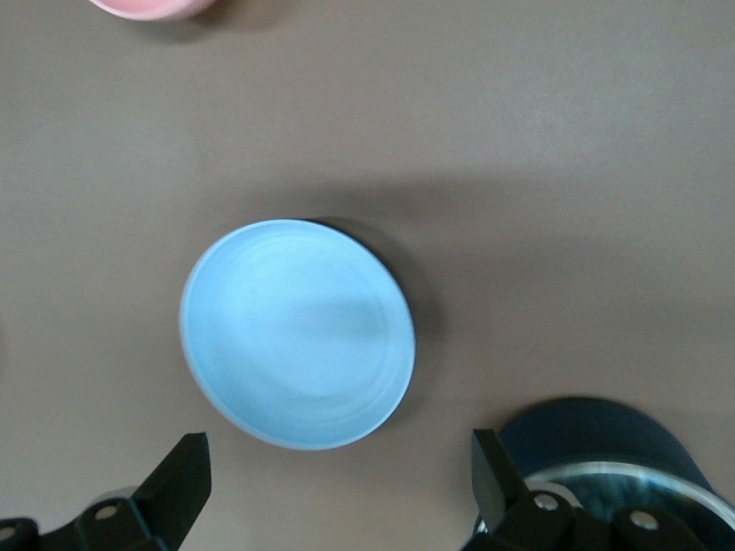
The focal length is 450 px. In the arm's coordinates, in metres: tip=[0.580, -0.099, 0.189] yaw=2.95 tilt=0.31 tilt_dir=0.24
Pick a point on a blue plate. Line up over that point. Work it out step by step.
Blue plate: pixel (300, 341)
Going straight down, the gripper lands at: (424, 292)
Error right in the picture ≈ -0.107 m
Error up in the picture ≈ -0.049 m
Picture right, in the arm's axes = (cos(yaw), sin(yaw)) = (cos(2.95), sin(2.95)) = (-0.982, 0.190)
Picture up, in the arm's axes = (-sin(yaw), cos(yaw)) = (-0.190, -0.982)
Move = error right * picture right + error up * picture up = -0.107 * (-0.982, 0.190) + (-0.049) * (-0.190, -0.982) = (0.114, 0.028) m
Goal = tip + move = (0.580, -0.099) + (0.114, 0.028) = (0.694, -0.071) m
Length of the move = sqrt(0.114^2 + 0.028^2) = 0.117 m
Lined up to begin with (within 0.02 m)? 0.117 >= 0.02, so no
